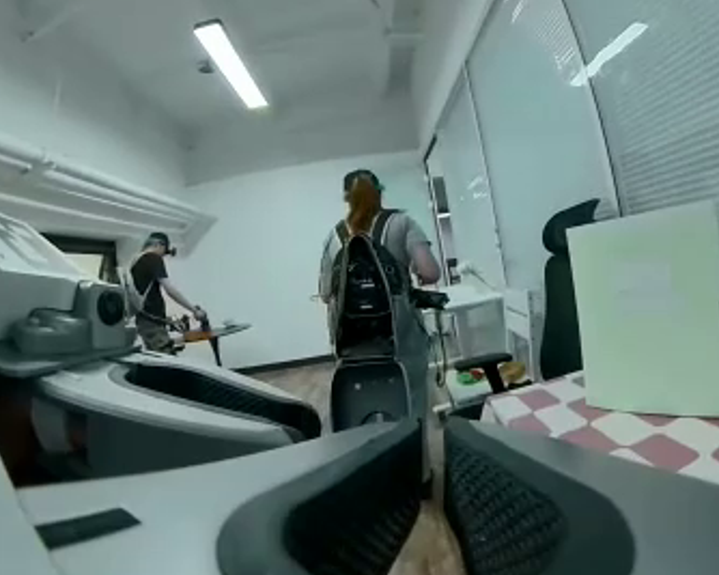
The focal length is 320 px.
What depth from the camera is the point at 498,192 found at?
1.795 m

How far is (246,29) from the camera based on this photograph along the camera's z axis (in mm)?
2539

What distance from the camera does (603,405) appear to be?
1.461 feet

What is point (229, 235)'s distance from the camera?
4073 millimetres

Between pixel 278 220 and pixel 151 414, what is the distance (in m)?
4.095

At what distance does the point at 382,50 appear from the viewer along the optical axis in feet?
10.116

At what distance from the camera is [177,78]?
2936 mm

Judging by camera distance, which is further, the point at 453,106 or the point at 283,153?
the point at 283,153

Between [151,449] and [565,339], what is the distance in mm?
1237

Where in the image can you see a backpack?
(369, 274)

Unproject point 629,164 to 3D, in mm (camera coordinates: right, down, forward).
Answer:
(819, -374, 739)

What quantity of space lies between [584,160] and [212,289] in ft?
13.774

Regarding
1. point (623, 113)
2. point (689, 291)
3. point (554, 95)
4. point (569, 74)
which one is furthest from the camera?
point (554, 95)

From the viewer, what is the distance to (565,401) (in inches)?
20.66

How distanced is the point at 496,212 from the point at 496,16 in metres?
1.164

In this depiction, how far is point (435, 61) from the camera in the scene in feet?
7.946

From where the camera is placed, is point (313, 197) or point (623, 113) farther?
point (313, 197)

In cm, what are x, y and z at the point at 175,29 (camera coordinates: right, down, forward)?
(-172.5, -215.9, 226.1)
